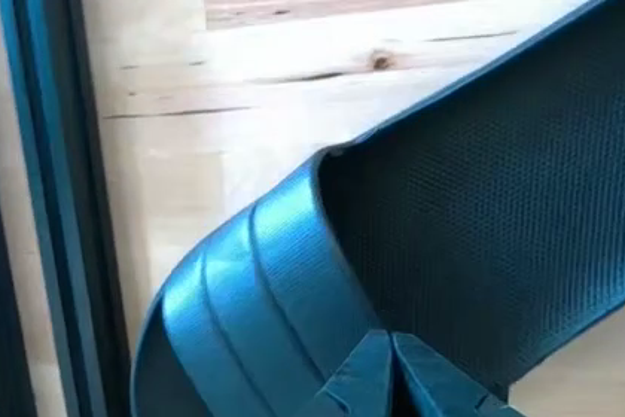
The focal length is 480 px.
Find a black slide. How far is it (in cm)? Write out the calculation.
Pixel: (470, 230)
Edges: (418, 104), (554, 349)
Size in the image = sqrt((554 - 418)^2 + (349 - 104)^2) = 280 px
Real size ≈ 9.0 cm
Distance from the camera = focal length * real size / size in the image = 480 * 9.0 / 280 = 15.4 cm
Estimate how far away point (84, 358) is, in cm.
19.9
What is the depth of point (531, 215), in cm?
15.1
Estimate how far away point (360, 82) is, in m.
0.172
